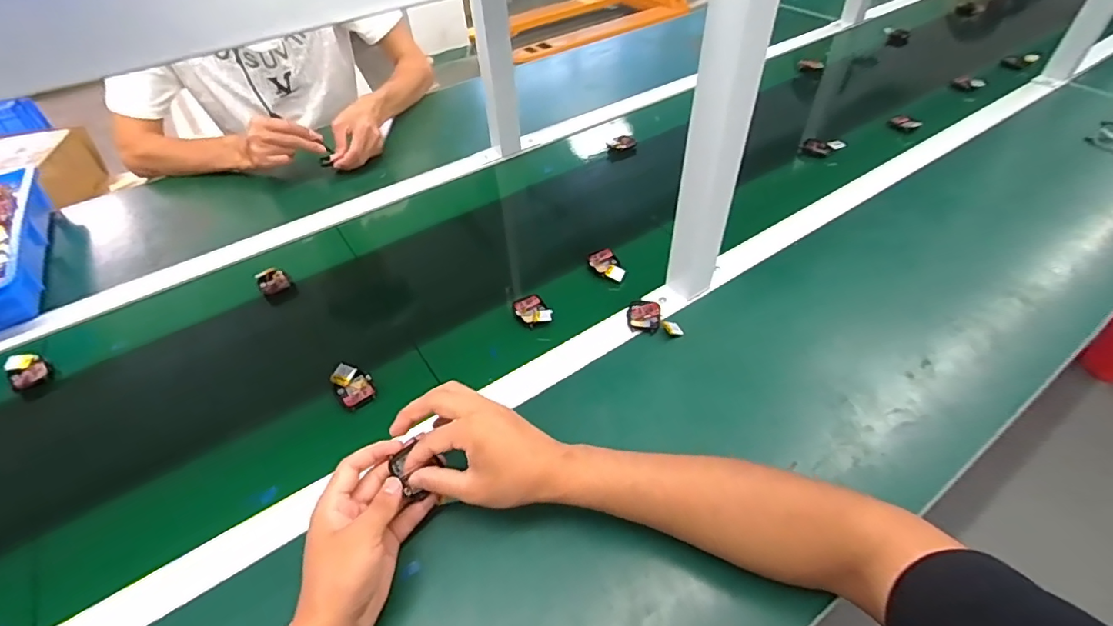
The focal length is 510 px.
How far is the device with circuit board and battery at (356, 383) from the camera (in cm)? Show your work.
Endpoints: (340, 362), (363, 404)
True size ≈ 5.2 cm
Apparent size = sqrt((363 - 340)^2 + (404 - 362)^2) = 48 px
Distance = focal length * true size / apparent size = 510 * 5.2 / 48 = 55.2 cm
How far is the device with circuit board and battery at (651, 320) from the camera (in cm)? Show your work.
Endpoints: (627, 322), (683, 332)
True size ≈ 6.7 cm
Apparent size = sqrt((683 - 627)^2 + (332 - 322)^2) = 57 px
Distance = focal length * true size / apparent size = 510 * 6.7 / 57 = 59.9 cm
